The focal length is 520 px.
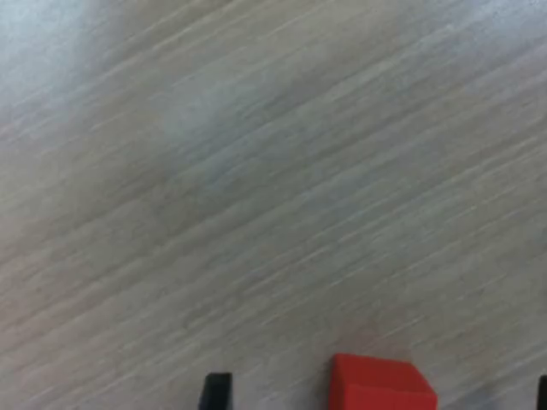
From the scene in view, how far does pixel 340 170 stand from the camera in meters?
0.162

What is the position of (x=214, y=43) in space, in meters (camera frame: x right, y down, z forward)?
(-0.017, -0.049, 0.159)

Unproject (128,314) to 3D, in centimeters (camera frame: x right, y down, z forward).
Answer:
(-4.5, 3.4, 16.6)

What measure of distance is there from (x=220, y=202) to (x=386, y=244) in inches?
2.12

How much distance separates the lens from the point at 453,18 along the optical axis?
0.521 ft

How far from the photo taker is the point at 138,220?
163mm

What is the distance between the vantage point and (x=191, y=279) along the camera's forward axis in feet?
0.541

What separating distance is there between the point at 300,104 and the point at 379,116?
0.080 feet

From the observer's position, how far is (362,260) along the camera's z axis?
6.48 inches

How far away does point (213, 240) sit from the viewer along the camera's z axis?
164 millimetres

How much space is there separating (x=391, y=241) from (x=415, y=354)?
0.037m

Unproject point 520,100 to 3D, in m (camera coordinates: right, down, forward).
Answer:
(0.076, -0.032, 0.161)

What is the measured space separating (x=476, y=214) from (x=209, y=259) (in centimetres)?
8.4

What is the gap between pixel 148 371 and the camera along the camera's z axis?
0.549ft

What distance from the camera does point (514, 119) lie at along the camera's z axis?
16.1 centimetres

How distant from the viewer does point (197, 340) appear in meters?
0.167

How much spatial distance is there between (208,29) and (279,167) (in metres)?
0.047

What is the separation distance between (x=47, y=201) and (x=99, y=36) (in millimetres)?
53
